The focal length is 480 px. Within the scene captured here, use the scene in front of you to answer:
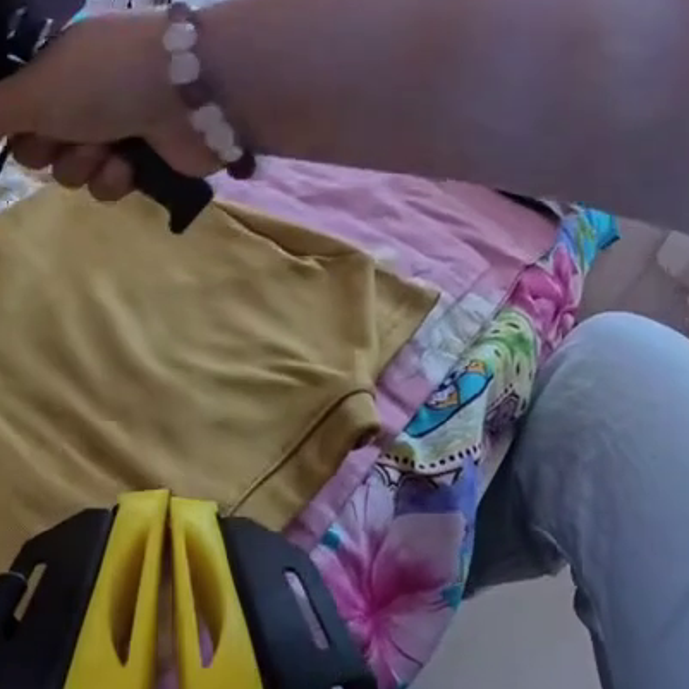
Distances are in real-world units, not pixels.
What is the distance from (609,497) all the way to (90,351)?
0.353 m

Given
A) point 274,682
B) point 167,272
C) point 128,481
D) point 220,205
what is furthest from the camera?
point 220,205

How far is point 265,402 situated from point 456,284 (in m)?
0.236

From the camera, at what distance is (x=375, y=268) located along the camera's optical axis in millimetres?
388

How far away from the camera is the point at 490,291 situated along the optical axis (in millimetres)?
455

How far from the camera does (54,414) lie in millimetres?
215

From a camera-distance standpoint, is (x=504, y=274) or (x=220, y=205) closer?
(x=220, y=205)

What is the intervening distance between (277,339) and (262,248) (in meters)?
0.102

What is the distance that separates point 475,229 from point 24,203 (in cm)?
43.8

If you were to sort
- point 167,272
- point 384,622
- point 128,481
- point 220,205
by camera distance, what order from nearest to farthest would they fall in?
1. point 128,481
2. point 384,622
3. point 167,272
4. point 220,205

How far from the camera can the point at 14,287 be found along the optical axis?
281 millimetres

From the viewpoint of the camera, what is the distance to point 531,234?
59.3 cm

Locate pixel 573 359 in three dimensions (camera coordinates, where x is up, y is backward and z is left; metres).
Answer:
(-0.003, -0.430, -0.205)

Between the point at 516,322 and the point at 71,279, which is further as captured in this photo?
the point at 516,322

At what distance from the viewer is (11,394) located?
0.217 metres

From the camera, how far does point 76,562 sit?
75mm

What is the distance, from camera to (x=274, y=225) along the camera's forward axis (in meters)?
0.386

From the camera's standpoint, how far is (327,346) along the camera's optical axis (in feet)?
1.018

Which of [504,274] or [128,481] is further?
[504,274]

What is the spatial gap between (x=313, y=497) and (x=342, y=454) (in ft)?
0.096

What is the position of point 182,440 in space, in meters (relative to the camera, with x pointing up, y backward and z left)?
(-0.046, -0.229, 0.079)

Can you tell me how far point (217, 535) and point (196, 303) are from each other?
0.759ft

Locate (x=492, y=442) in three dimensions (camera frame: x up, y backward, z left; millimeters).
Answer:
(-72, -392, -122)
